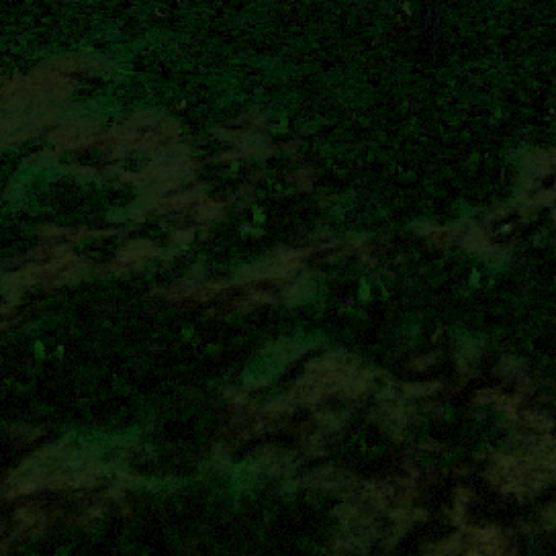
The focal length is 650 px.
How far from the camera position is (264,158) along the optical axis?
13.7 metres

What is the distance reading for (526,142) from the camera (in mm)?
13018

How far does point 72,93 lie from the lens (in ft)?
53.0

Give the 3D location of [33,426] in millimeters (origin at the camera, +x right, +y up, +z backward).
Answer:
(-2671, -1680, -7921)

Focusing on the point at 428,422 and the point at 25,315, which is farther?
the point at 25,315

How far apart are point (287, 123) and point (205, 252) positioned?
4508 millimetres

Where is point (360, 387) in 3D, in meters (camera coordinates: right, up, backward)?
(1.00, -1.28, -7.55)

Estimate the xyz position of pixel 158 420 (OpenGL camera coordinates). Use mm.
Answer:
(-1289, -1615, -7712)

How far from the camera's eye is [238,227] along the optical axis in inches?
445

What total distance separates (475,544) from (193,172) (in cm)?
966

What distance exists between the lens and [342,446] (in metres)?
6.63

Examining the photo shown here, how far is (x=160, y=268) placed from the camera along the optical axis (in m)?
10.7

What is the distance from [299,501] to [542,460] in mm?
2416

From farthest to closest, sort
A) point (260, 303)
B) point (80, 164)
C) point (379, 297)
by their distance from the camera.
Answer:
point (80, 164) → point (260, 303) → point (379, 297)

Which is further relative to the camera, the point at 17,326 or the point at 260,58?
the point at 260,58

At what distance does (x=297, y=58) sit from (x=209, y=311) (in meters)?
9.69

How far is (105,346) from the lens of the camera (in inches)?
362

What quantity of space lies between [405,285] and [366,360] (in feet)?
5.76

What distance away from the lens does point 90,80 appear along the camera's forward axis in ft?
53.5

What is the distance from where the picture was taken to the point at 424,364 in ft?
25.3

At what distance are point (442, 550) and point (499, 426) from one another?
5.07 ft

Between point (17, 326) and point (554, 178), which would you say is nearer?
point (17, 326)

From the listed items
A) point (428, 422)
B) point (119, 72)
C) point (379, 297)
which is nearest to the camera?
point (428, 422)
